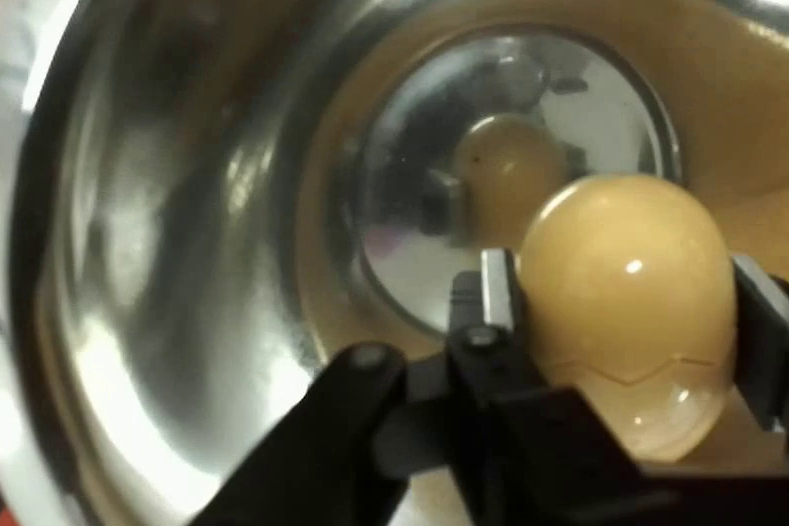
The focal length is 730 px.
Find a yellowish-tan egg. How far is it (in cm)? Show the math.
Pixel: (636, 295)
Opposite edges: (536, 343), (735, 295)
Size in the image = √((735 - 536)² + (343 - 295)²) = 205 px
Physical size ≈ 4.1 cm
Distance = focal length · physical size / size in the image = 730 · 4.1 / 205 = 14.6 cm
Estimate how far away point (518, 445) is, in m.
0.094
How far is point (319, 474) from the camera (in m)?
0.093
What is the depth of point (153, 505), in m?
0.134
